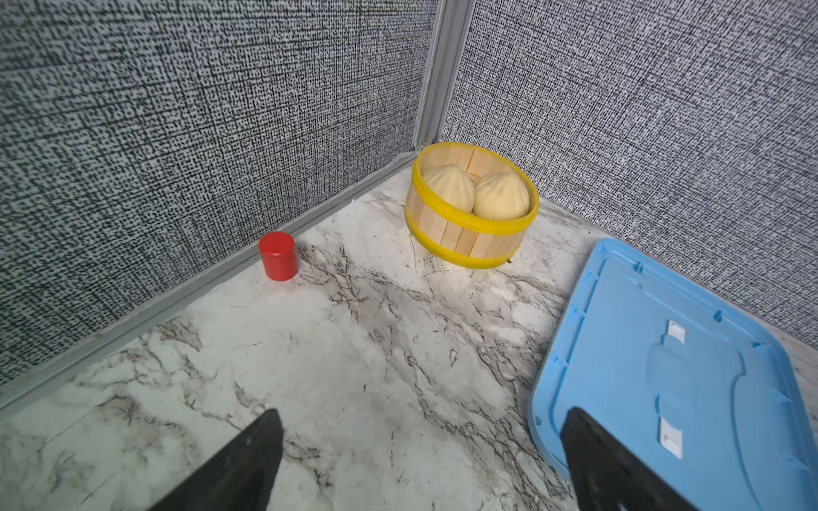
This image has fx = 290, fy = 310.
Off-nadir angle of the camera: 44 deg
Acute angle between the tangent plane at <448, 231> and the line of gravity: 1 deg
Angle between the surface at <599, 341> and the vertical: 89 deg
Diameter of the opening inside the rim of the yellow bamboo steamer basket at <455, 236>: 15 cm
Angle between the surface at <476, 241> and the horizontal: 89 deg
